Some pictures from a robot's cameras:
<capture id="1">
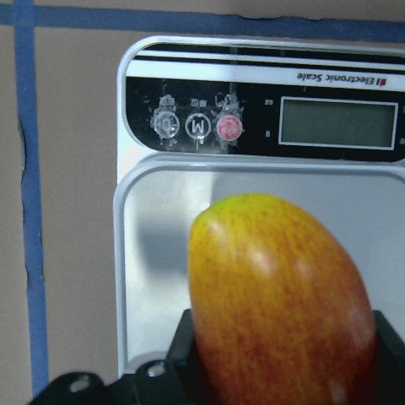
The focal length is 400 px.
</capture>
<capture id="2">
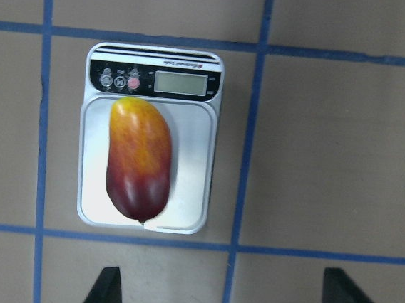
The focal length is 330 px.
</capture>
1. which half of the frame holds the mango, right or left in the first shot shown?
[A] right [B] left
A
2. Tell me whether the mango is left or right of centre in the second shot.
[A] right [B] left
B
